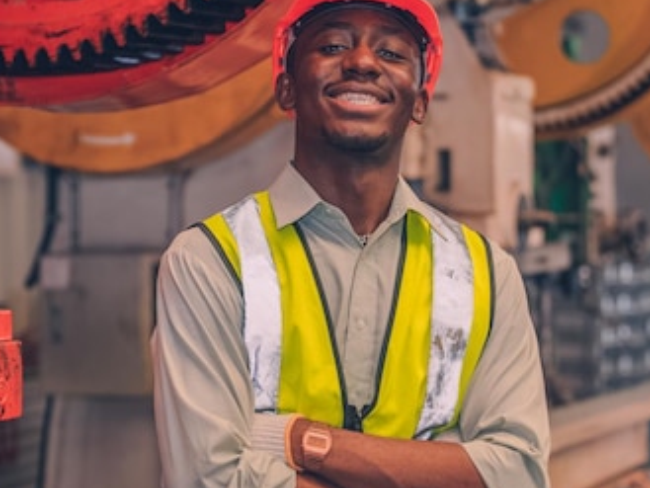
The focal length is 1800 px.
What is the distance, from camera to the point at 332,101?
7.94 ft

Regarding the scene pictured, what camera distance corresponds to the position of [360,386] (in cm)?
242

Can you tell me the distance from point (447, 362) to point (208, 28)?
941mm

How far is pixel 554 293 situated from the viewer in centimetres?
636

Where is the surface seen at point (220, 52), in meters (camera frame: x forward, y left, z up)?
(3.15, 0.18, 0.34)

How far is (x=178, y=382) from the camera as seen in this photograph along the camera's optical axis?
234 centimetres

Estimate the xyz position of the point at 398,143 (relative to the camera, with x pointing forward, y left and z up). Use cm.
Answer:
(251, -10, 14)

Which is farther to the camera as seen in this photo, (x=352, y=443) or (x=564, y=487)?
(x=564, y=487)

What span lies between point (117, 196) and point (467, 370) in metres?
2.62

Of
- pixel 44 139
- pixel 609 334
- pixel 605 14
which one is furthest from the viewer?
pixel 609 334

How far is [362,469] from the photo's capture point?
2308 mm

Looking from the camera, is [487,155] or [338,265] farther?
[487,155]

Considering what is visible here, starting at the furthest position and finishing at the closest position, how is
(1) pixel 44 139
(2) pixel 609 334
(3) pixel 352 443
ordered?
(2) pixel 609 334 > (1) pixel 44 139 > (3) pixel 352 443

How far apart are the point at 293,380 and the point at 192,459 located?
19 centimetres

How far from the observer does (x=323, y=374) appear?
7.83 feet

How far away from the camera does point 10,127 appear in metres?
4.69

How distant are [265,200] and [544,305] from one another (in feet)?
11.2

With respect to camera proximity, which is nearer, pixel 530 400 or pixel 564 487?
pixel 530 400

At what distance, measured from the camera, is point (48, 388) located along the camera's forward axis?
501 centimetres

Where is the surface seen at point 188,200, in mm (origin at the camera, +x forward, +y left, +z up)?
(4861, 369, 118)

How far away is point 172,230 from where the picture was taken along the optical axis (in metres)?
4.91

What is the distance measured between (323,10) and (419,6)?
14 cm

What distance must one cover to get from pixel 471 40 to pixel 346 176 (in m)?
2.47
